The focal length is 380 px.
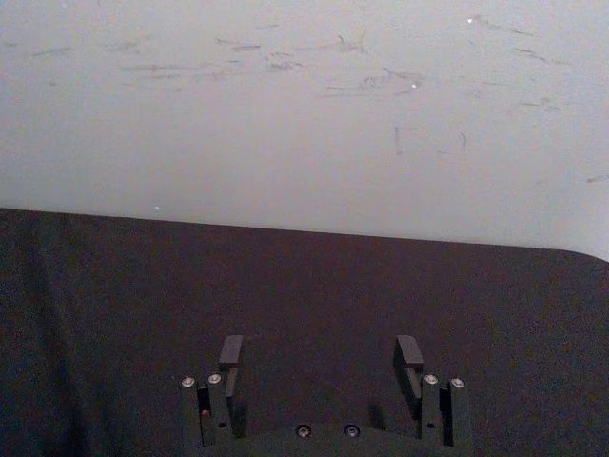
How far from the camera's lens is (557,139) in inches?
13.22

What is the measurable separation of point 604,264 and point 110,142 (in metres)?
0.506

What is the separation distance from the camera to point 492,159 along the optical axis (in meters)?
0.351

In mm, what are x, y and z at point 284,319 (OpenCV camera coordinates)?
(-14, 69, 288)

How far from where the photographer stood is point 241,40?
1.065 feet

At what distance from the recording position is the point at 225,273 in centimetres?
33.4

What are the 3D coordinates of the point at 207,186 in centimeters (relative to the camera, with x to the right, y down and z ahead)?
(-10.1, -4.6, 39.9)

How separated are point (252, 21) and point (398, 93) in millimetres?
140

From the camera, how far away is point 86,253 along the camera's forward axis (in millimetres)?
355

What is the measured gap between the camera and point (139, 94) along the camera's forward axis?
358 millimetres

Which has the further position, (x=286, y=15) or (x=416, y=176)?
(x=416, y=176)

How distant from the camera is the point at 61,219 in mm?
410

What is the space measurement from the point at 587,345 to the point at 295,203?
0.276 metres

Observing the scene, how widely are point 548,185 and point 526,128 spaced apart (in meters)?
0.064

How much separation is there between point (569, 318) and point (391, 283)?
142 mm

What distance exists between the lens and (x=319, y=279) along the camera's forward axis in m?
0.330

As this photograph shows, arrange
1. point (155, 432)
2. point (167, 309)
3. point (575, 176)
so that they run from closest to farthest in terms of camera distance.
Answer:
point (155, 432) → point (167, 309) → point (575, 176)

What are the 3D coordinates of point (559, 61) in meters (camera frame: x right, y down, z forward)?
(0.212, -0.138, 0.305)

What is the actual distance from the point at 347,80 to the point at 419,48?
64 millimetres

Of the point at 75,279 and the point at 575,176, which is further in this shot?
the point at 575,176

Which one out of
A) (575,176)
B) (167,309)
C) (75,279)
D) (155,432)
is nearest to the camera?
(155,432)

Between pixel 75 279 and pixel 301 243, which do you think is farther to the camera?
pixel 301 243

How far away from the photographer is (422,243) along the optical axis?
0.382 m
